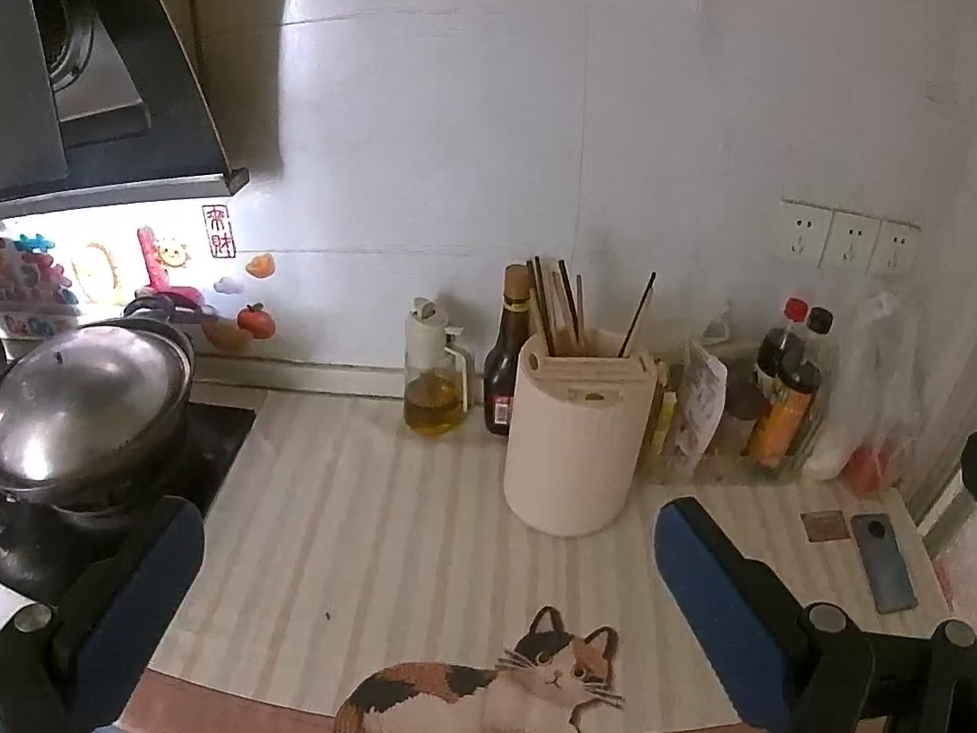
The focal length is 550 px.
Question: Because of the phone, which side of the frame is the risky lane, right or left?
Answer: Right.

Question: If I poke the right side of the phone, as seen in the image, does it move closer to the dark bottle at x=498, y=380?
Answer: Yes.

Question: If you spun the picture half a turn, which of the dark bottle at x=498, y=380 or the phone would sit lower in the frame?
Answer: The dark bottle.

